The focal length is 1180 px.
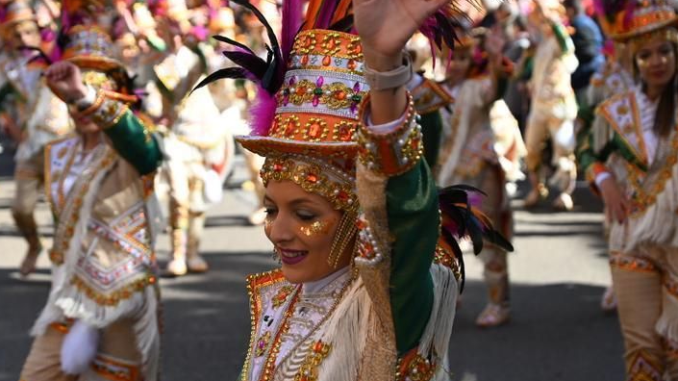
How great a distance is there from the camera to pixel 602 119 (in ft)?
17.8

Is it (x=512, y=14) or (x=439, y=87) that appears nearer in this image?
(x=439, y=87)

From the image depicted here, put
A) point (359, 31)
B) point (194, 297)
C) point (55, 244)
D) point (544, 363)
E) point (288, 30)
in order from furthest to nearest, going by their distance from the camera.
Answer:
point (194, 297)
point (544, 363)
point (55, 244)
point (288, 30)
point (359, 31)

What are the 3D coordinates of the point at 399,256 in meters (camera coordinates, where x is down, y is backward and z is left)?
(0.13, -2.38, -0.12)

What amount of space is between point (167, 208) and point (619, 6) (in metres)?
5.66

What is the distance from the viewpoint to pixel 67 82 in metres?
4.22

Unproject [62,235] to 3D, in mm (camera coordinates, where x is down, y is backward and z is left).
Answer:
(179, -4674, 1110)

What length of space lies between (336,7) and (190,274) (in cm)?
715

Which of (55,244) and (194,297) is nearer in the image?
(55,244)

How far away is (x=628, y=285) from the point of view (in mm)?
5174

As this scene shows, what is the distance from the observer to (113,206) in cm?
462

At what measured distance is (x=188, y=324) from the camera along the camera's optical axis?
7.97 m

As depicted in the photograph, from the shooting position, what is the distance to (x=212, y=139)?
1016cm

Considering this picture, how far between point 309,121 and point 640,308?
9.77 ft

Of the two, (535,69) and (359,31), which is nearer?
(359,31)

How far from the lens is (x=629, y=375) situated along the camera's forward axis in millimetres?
5133

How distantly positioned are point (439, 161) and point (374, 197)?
5.13 m

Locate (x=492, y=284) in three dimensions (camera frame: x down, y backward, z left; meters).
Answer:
(0.62, -7.83, -1.01)

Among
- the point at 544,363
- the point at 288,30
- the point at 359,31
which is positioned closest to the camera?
the point at 359,31

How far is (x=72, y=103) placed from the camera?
4294mm

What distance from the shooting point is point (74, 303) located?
4.50 metres

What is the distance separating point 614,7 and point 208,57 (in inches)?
272

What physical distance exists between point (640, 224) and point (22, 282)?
5976 millimetres
